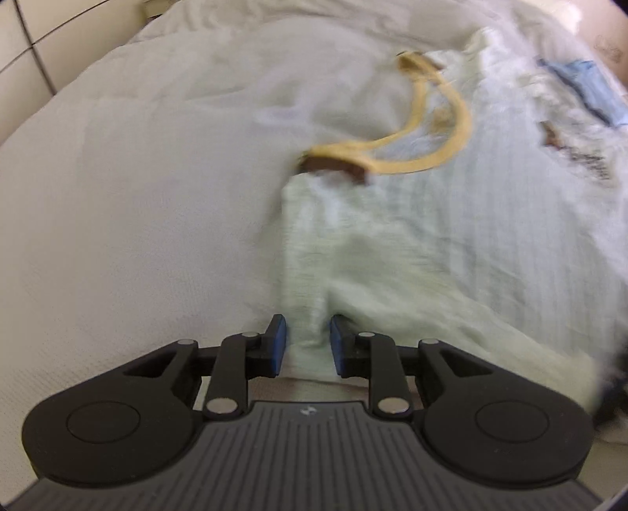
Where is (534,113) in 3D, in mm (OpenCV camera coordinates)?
(286, -189, 264)

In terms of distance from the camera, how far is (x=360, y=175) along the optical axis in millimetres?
205

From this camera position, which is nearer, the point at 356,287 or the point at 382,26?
the point at 356,287

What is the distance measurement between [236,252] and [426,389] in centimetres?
13.2

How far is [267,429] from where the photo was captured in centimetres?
5.3

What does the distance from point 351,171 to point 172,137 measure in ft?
0.580

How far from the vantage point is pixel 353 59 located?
1.026 feet

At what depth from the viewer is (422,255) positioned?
0.168 metres

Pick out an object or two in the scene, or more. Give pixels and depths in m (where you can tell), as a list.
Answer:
- bed sheet [118, 197]: 0.207 m
- striped shirt [581, 157]

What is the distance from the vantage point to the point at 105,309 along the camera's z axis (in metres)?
0.154

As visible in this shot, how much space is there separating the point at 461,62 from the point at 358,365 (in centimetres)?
42.2

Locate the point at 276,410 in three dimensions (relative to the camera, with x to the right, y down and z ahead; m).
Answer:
(-0.008, 0.034, 0.060)

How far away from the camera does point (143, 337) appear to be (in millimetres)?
145

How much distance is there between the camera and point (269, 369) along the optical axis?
95 mm

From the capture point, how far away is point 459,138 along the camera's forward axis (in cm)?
22.8

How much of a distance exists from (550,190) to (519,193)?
44 millimetres

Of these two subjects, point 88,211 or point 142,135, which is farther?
point 142,135

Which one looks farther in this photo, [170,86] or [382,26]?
[382,26]
